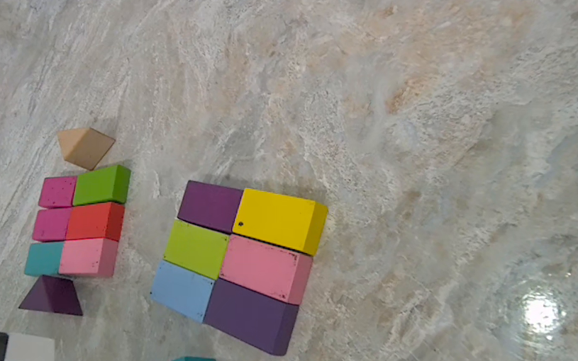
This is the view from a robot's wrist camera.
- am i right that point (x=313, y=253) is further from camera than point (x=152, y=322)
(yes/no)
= No
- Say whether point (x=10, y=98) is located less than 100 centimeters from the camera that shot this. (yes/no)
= Yes
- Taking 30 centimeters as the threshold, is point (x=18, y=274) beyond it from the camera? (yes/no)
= Yes
